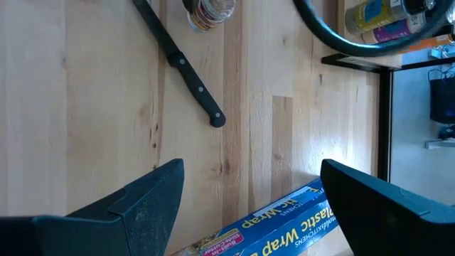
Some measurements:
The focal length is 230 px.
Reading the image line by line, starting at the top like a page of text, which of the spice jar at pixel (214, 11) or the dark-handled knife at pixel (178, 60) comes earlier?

The spice jar.

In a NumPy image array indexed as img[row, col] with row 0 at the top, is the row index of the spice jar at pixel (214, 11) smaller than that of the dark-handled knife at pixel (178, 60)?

Yes.

